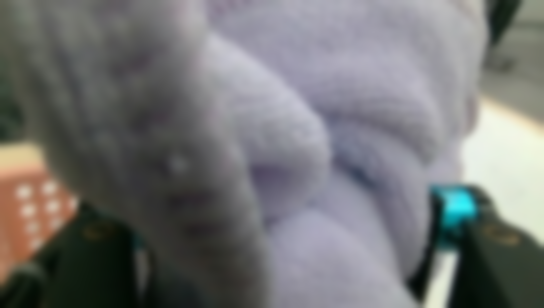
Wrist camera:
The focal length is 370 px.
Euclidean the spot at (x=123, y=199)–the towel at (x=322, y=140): 3.3 centimeters
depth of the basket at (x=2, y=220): 22.4 centimeters
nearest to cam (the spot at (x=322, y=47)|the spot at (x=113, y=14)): the spot at (x=113, y=14)
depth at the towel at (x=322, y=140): 6.2 centimeters
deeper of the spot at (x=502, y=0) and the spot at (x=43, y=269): the spot at (x=502, y=0)
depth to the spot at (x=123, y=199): 5.0 centimeters
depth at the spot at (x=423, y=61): 7.0 centimeters
